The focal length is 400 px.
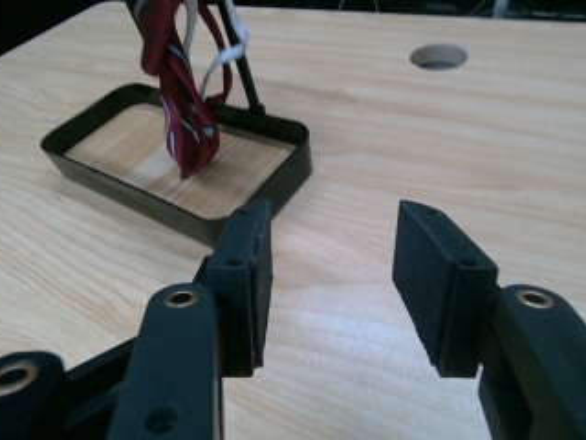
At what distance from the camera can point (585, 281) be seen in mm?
191

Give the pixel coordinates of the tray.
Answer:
(288, 154)

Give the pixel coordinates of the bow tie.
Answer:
(180,83)

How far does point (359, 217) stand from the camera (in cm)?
24.2

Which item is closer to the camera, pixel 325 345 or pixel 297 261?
pixel 325 345

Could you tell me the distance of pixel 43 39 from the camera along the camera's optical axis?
55.9 cm

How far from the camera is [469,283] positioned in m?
0.07

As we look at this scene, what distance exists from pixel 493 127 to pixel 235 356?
268mm

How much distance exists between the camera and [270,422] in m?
0.17

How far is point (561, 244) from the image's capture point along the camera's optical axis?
20.6cm

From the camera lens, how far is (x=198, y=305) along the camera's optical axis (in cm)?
6.9

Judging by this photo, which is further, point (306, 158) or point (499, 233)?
point (306, 158)

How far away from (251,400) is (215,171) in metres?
0.16

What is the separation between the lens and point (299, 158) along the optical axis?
0.25 m

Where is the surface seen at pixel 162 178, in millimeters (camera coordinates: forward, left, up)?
(286, 93, 29)

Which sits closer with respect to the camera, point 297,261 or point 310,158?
point 297,261

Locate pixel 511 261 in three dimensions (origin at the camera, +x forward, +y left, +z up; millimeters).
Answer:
(205, -114, -22)

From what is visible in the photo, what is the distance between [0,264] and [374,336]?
0.25m

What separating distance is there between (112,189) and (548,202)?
27.5 cm
